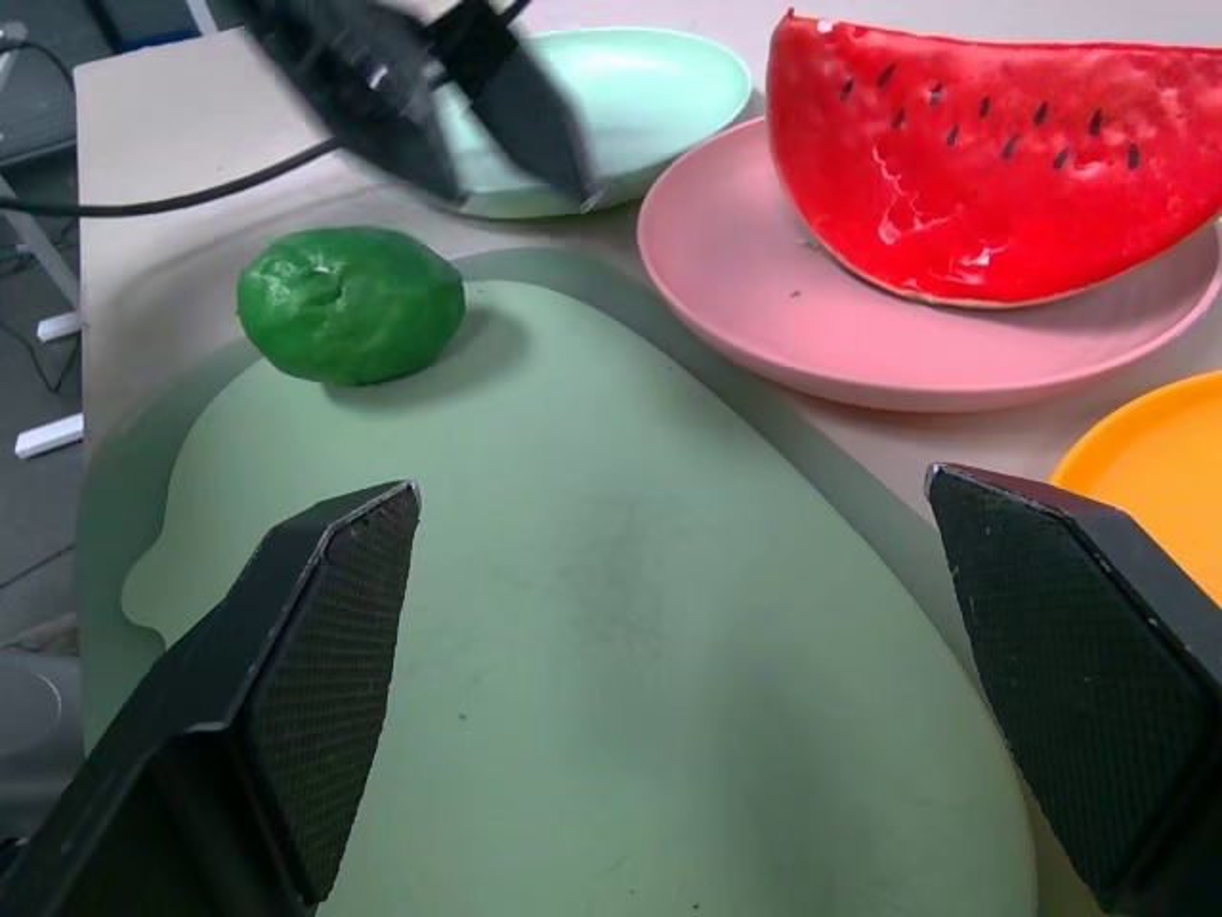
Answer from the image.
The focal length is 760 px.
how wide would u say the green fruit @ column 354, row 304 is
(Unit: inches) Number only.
2.0
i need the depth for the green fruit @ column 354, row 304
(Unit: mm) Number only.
235
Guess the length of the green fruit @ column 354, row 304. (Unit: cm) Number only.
7.2
